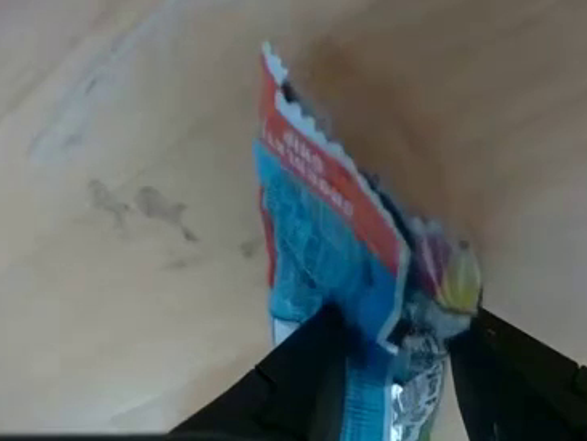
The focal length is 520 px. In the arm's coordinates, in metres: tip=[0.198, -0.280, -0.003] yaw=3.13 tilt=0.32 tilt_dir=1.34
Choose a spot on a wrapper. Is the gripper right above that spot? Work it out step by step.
Wrapper: pixel (380, 300)
Going straight down, the gripper lands at: (394, 317)
Gap right in the image: about -0.003 m
Gap up in the image: about 0.016 m
Image right, in the arm's axes = (cos(yaw), sin(yaw)) = (cos(3.13), sin(3.13)) = (-1.000, 0.012)
Image up, in the arm's axes = (-sin(yaw), cos(yaw)) = (-0.012, -1.000)
Move = gap right * image right + gap up * image up = -0.003 * (-1.000, 0.012) + 0.016 * (-0.012, -1.000) = (0.003, -0.016) m
New position = tip + move = (0.198, -0.280) + (0.003, -0.016) = (0.201, -0.296) m
Length of the move = sqrt(0.003^2 + (-0.016)^2) = 0.016 m
Lined up (within 0.02 m)? 0.016 < 0.02, so yes
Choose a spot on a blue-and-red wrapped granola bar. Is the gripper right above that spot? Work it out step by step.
Blue-and-red wrapped granola bar: pixel (327, 207)
Going straight down, the gripper lands at: (394, 317)
Gap right in the image: about -0.013 m
Gap up in the image: about 0.031 m
Image right, in the arm's axes = (cos(yaw), sin(yaw)) = (cos(3.13), sin(3.13)) = (-1.000, 0.012)
Image up, in the arm's axes = (-sin(yaw), cos(yaw)) = (-0.012, -1.000)
Move = gap right * image right + gap up * image up = -0.013 * (-1.000, 0.012) + 0.031 * (-0.012, -1.000) = (0.013, -0.031) m
New position = tip + move = (0.198, -0.280) + (0.013, -0.031) = (0.211, -0.311) m
Length of the move = sqrt(0.013^2 + (-0.031)^2) = 0.034 m
Lined up (within 0.02 m)? 0.034 >= 0.02, so no
